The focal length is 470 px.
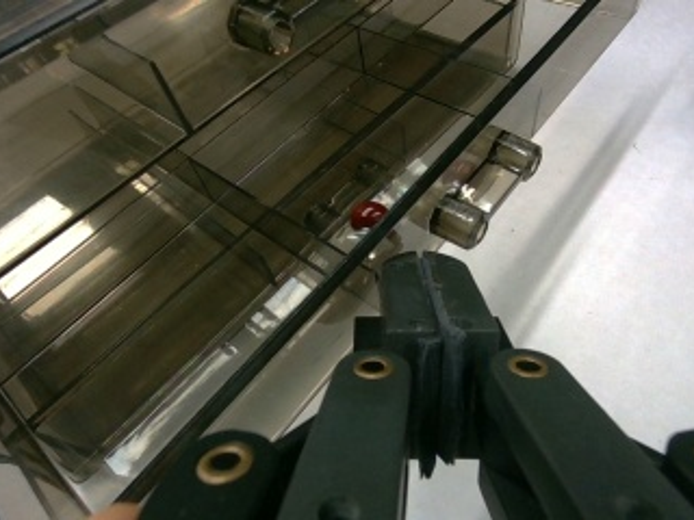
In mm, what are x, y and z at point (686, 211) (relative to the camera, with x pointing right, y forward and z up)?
(122, 159, 18)

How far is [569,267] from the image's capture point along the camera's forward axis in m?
0.154

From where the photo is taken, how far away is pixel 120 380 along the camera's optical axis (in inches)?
5.77

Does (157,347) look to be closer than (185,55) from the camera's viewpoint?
No

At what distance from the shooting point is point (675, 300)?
0.465ft

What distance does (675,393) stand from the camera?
126 millimetres

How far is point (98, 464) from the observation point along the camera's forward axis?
0.422 ft

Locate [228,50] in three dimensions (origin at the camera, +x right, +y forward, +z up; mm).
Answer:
(-26, 108, 47)

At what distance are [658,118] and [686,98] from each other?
19mm

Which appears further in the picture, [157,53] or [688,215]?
[688,215]

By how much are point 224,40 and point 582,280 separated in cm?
12.7

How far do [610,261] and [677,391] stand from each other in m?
0.046

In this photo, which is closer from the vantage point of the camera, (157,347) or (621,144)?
(157,347)

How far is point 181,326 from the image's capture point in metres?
0.158

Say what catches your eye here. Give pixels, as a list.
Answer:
- pulled-out drawer [248,261]
- small red bead [369,215]

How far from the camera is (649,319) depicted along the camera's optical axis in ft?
0.458

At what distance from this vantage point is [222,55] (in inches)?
4.22
